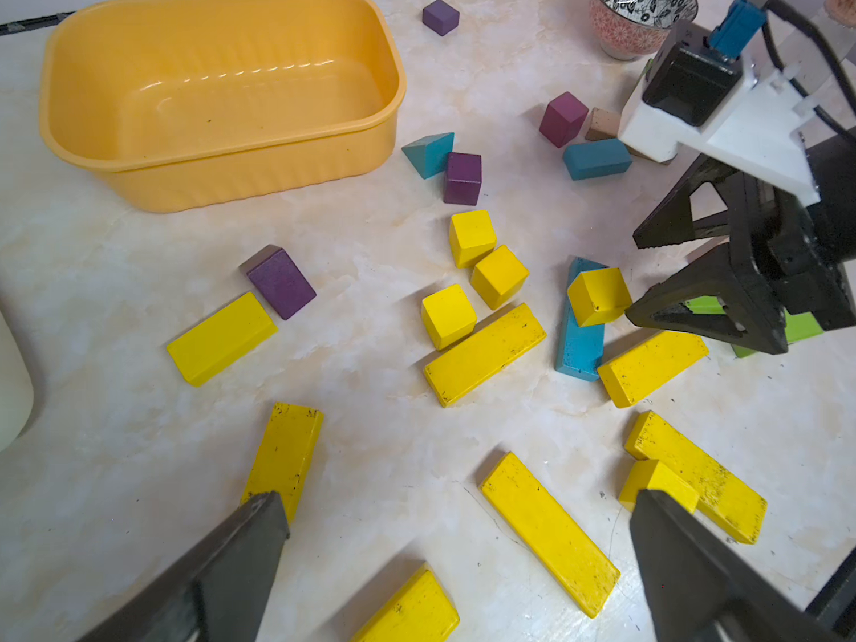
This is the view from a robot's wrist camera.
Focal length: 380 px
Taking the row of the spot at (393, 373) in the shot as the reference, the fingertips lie below it.
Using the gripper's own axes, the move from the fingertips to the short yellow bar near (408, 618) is 1.0 inches to the left, 5.4 inches down and 1.7 inches forward.
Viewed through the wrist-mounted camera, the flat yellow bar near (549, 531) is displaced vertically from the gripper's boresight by 5.3 inches down.
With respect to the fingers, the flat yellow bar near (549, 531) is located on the right.
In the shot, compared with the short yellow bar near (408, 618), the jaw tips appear higher.
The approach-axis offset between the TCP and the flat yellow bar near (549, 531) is 3.4 inches.
